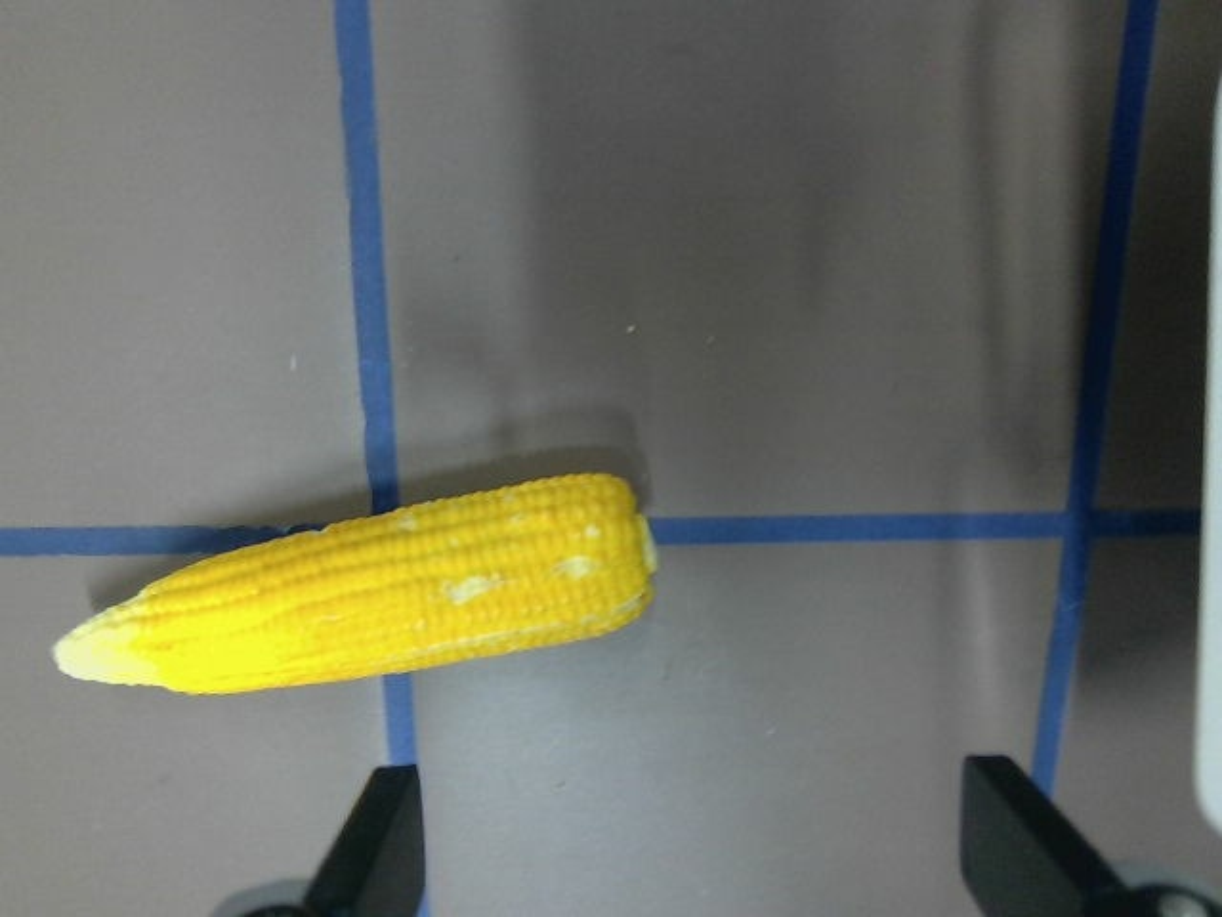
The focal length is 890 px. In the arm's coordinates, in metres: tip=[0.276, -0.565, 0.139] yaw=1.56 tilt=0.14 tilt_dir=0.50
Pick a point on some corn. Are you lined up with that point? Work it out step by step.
Corn: pixel (545, 562)
Spot straight below the gripper: (636, 576)
Error right in the image ≈ -0.026 m
Error up in the image ≈ 0.007 m
Image right, in the arm's axes = (cos(yaw), sin(yaw)) = (cos(1.56), sin(1.56)) = (0.011, 1.000)
Image up, in the arm's axes = (-sin(yaw), cos(yaw)) = (-1.000, 0.011)
Move = error right × image right + error up × image up = -0.026 × (0.011, 1.000) + 0.007 × (-1.000, 0.011) = (-0.007, -0.026) m
Target = tip + move = (0.276, -0.565) + (-0.007, -0.026) = (0.269, -0.591) m
Distance to move = √((-0.007)² + (-0.026)²) = 0.027 m
Lined up (within 0.02 m)? 0.027 ≥ 0.02, so no
